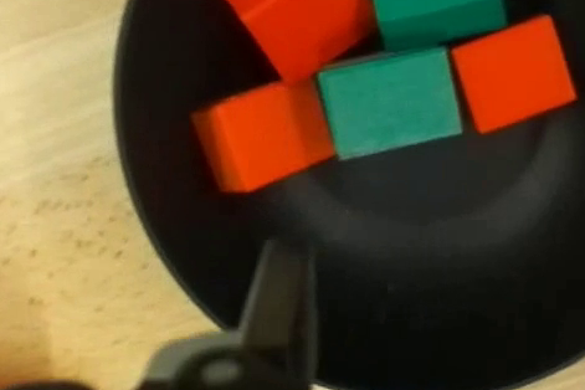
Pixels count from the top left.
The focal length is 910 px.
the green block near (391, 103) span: 3.9 centimeters
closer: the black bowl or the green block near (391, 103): the green block
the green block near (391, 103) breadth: 2.8 centimeters
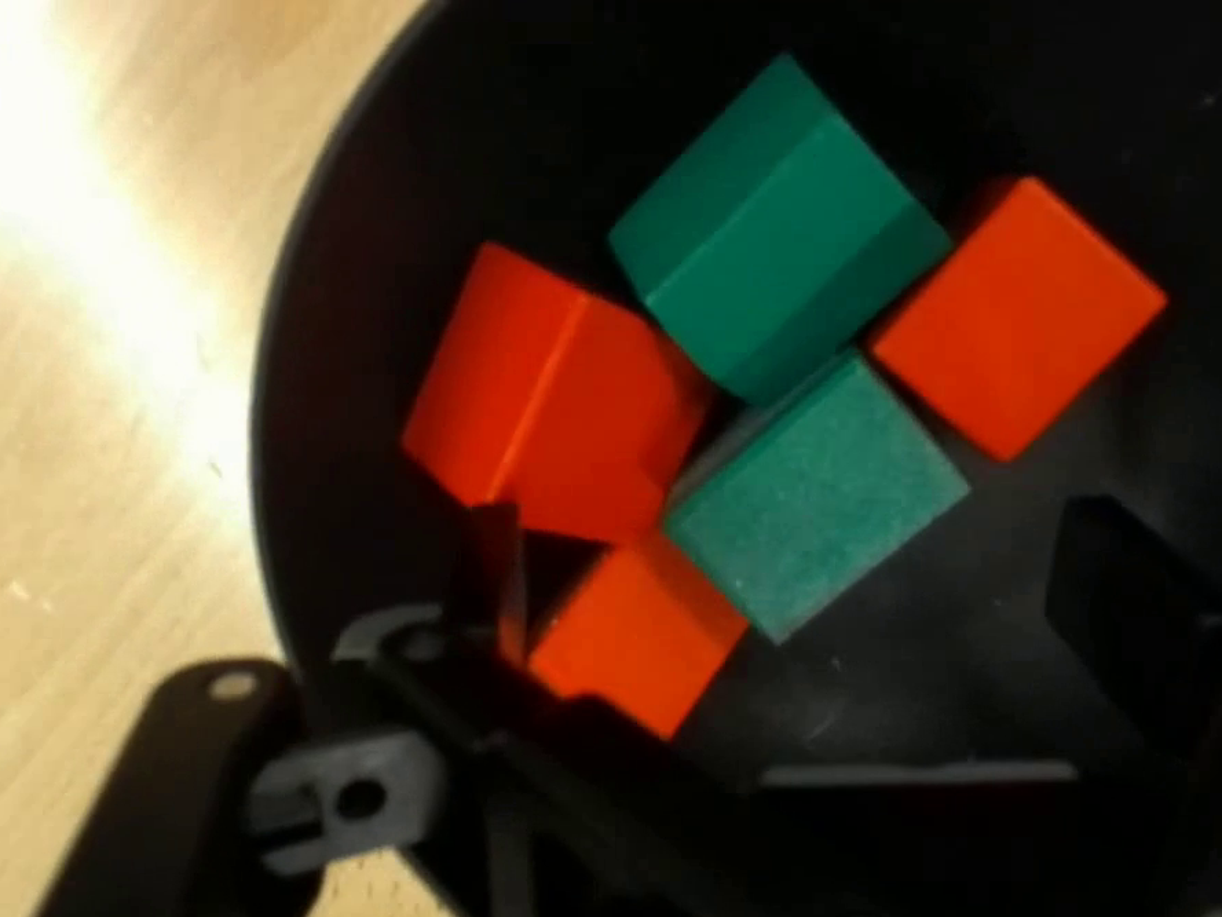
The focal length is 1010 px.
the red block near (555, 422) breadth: 4.3 centimeters
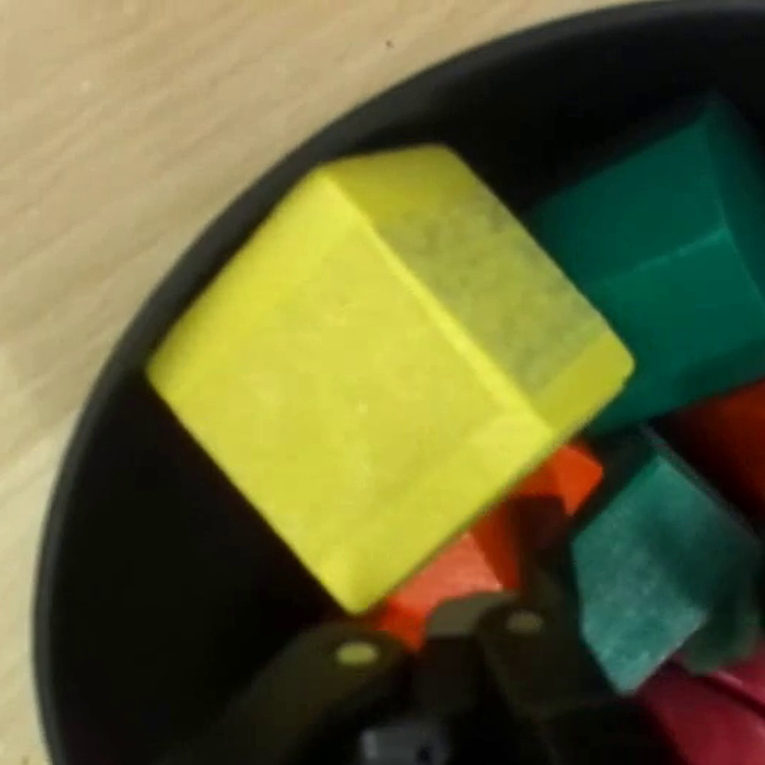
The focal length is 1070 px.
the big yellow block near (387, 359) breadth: 4.7 centimeters
